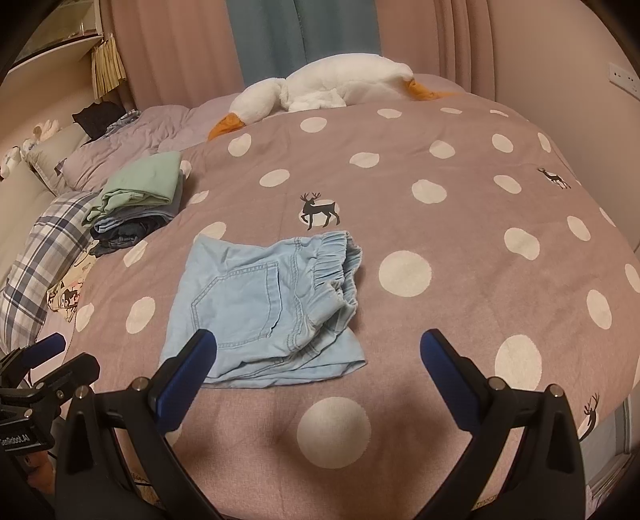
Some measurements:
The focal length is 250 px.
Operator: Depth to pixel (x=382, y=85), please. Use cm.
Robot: 59.8 cm.
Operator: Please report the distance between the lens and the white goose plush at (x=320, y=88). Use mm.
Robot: 645 mm.
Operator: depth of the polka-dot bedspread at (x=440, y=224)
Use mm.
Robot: 329 mm.
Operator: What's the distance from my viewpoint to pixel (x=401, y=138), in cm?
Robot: 50.5 cm.
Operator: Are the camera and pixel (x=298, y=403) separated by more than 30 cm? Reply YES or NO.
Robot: NO.
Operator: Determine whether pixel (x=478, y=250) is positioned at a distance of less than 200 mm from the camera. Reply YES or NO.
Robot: NO.
